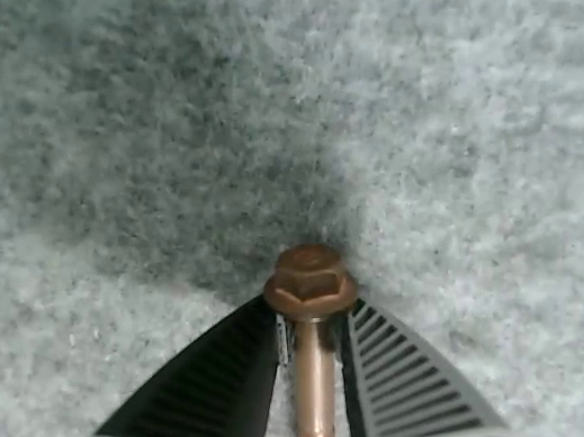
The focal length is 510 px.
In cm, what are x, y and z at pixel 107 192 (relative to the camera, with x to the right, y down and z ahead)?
(-4.0, -0.6, 11.4)

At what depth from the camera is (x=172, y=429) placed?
8.3cm

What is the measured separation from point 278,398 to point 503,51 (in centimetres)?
9.5

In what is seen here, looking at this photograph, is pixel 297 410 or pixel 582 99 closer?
pixel 582 99

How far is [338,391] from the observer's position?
4.96 inches

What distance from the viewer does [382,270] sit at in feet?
0.37

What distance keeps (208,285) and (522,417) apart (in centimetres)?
8.5

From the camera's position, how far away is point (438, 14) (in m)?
0.10

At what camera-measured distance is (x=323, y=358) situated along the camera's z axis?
0.11 metres

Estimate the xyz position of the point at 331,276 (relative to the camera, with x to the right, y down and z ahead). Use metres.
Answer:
(0.008, 0.012, 0.106)

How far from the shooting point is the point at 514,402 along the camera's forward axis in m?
0.12

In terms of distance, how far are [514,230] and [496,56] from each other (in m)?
0.04

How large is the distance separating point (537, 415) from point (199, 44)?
0.12m

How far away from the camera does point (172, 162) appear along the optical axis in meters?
0.11

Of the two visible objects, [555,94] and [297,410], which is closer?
[555,94]

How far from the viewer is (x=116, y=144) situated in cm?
11.0

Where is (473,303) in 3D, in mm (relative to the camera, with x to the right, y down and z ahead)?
(42, 20, 115)

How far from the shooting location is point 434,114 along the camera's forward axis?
0.10 m

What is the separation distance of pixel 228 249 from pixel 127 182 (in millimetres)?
26

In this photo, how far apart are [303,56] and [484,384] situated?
8.8 cm

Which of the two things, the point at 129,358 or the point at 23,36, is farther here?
the point at 129,358
